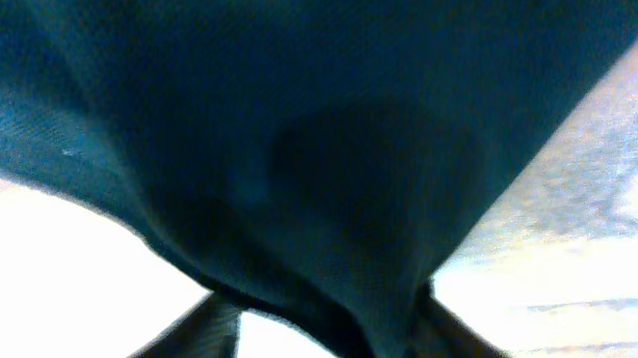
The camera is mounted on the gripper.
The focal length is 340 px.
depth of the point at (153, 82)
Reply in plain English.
About 7.3 centimetres.
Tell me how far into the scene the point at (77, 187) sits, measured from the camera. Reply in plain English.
The camera is 8.5 centimetres from the point at (77, 187).
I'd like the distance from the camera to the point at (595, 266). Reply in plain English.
I'd estimate 9.3 centimetres.
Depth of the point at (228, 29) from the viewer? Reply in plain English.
It's roughly 6.8 centimetres from the lens.
